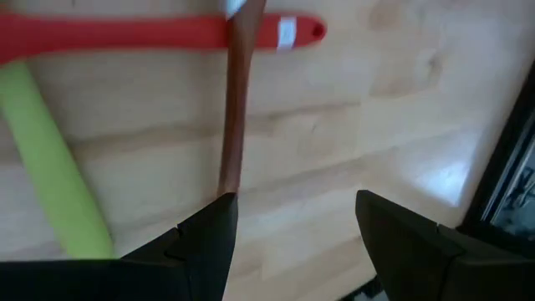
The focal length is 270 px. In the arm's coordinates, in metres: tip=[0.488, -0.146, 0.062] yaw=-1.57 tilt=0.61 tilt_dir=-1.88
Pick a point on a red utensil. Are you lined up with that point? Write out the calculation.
Red utensil: pixel (34, 36)
Going straight down, the gripper lands at: (235, 149)
Gap right in the picture ≈ -0.067 m
Gap up in the picture ≈ 0.061 m
Picture right, in the arm's axes = (cos(yaw), sin(yaw)) = (cos(-1.57), sin(-1.57)) = (0.001, -1.000)
Picture up, in the arm's axes = (-sin(yaw), cos(yaw)) = (1.000, 0.001)
Move = gap right × picture right + gap up × picture up = -0.067 × (0.001, -1.000) + 0.061 × (1.000, 0.001) = (0.061, 0.067) m
New position = tip + move = (0.488, -0.146) + (0.061, 0.067) = (0.549, -0.079) m
Length of the move = √(0.061² + 0.067²) = 0.091 m
Lined up (within 0.02 m)? 0.091 ≥ 0.02, so no
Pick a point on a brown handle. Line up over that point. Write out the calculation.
Brown handle: pixel (244, 23)
Going straight down, the gripper lands at: (235, 149)
Gap right in the picture ≈ 0.009 m
Gap up in the picture ≈ 0.061 m
Picture right, in the arm's axes = (cos(yaw), sin(yaw)) = (cos(-1.57), sin(-1.57)) = (0.001, -1.000)
Picture up, in the arm's axes = (-sin(yaw), cos(yaw)) = (1.000, 0.001)
Move = gap right × picture right + gap up × picture up = 0.009 × (0.001, -1.000) + 0.061 × (1.000, 0.001) = (0.061, -0.009) m
New position = tip + move = (0.488, -0.146) + (0.061, -0.009) = (0.549, -0.155) m
Length of the move = √(0.061² + (-0.009)²) = 0.062 m
Already lined up (within 0.02 m)? 0.062 ≥ 0.02, so no
